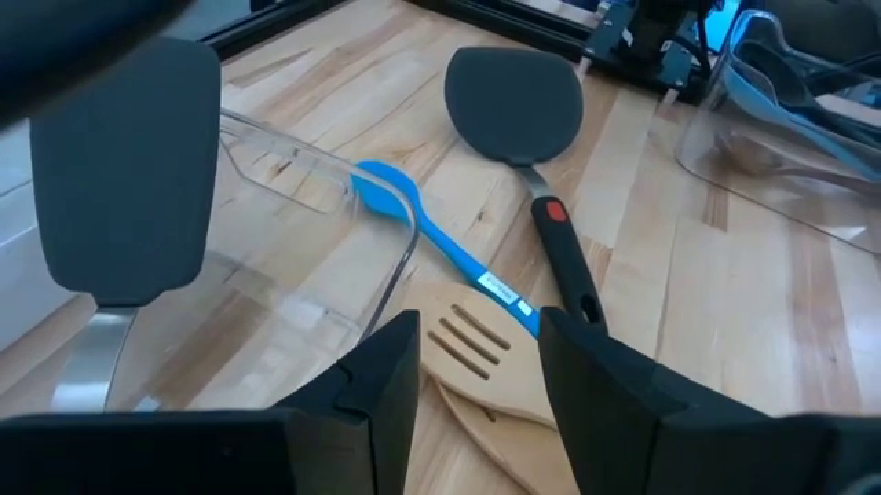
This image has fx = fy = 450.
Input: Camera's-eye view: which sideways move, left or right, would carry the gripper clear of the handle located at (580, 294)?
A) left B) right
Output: A)
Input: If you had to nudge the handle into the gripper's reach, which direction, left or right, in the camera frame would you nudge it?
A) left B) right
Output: A)
